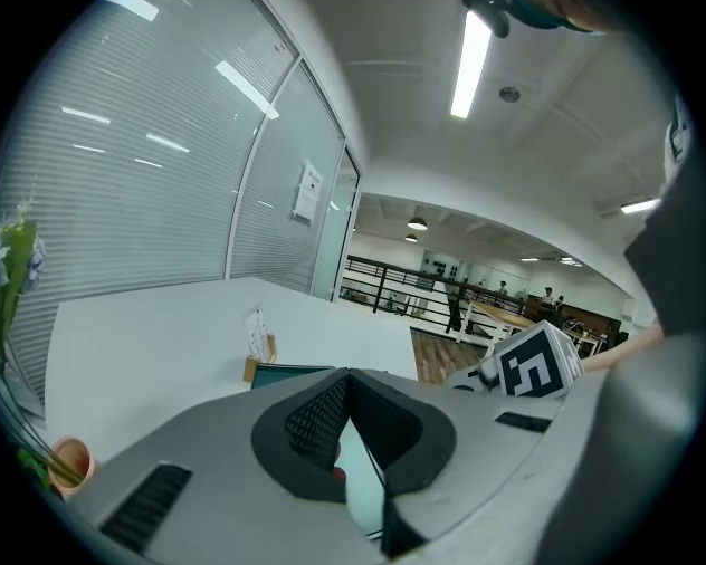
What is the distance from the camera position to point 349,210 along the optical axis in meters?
2.603

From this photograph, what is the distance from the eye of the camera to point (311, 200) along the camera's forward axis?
4.774 feet

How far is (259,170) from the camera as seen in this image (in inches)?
33.04

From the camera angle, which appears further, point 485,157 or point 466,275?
point 466,275

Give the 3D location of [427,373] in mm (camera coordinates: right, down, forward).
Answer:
(808, 996, 1623)

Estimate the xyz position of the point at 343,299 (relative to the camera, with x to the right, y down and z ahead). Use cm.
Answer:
(-19.8, 36.2, 347.8)

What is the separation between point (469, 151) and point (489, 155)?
0.395m

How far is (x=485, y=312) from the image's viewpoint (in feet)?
6.455

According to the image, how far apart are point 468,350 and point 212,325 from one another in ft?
10.559

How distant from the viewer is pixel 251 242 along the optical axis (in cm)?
97.6

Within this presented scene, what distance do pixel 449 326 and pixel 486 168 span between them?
2935mm

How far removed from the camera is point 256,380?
0.692 feet

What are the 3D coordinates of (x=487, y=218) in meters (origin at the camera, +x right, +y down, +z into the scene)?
(2.209, -1.053, 2.235)

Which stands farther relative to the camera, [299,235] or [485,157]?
[485,157]

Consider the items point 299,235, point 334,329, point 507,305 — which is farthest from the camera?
point 507,305

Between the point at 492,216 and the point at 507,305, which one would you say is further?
the point at 507,305

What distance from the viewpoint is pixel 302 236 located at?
151.1cm

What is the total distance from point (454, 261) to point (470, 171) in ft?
7.127

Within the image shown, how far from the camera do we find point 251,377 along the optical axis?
0.909ft

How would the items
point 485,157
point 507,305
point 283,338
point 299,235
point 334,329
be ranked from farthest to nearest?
1. point 507,305
2. point 485,157
3. point 299,235
4. point 334,329
5. point 283,338

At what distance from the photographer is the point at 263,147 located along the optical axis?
2.587ft

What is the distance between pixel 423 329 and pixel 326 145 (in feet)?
10.043

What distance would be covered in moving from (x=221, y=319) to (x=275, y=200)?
3.048 ft
